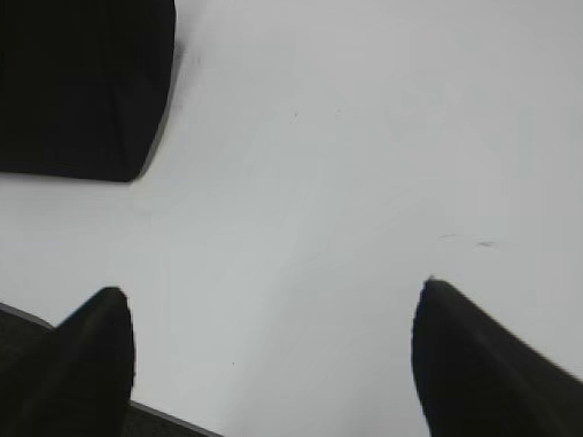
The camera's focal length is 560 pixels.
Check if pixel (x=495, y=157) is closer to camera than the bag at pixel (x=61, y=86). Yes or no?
No
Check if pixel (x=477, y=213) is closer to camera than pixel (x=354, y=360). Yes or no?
No
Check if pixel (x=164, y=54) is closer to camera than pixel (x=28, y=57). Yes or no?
No
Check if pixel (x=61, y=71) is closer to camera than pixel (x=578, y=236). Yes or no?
Yes
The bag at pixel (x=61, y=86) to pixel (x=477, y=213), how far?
27.4 centimetres
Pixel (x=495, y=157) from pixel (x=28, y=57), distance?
31.2 centimetres
